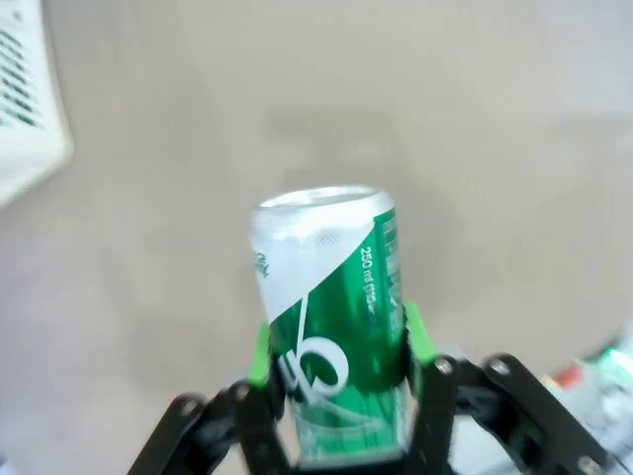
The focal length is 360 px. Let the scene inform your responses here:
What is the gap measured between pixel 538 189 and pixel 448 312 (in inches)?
4.88

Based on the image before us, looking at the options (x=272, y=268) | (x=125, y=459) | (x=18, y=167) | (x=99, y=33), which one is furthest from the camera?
(x=125, y=459)

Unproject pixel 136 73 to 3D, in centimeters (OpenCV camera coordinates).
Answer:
(-12.7, -11.9, 21.0)

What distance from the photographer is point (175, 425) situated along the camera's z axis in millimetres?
92

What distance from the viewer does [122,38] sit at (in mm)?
202

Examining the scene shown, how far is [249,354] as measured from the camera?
10.64 inches

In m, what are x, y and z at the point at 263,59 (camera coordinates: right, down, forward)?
(-0.035, -0.121, 0.214)

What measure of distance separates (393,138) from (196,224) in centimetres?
14.8

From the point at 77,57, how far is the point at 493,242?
0.352 meters

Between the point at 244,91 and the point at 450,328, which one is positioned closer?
the point at 244,91

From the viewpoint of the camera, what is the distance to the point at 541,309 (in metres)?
0.276

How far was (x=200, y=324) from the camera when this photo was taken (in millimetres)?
261

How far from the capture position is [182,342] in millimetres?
265

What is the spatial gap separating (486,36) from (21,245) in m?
0.413

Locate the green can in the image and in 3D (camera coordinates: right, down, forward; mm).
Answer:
[331,326], at (5, 26, 111)

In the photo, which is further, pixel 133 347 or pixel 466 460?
pixel 466 460

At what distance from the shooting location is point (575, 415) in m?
0.489

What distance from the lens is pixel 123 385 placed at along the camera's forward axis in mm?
273
